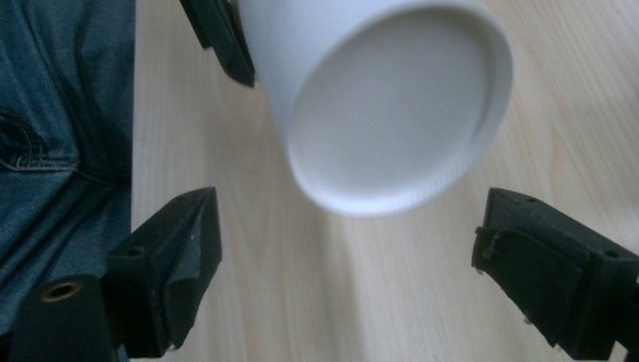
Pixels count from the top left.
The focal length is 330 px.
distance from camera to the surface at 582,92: 0.215m
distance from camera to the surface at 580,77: 0.219m
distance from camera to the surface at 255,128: 0.189m
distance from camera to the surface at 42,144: 0.226m
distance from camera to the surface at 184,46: 0.205m
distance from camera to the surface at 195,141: 0.184m
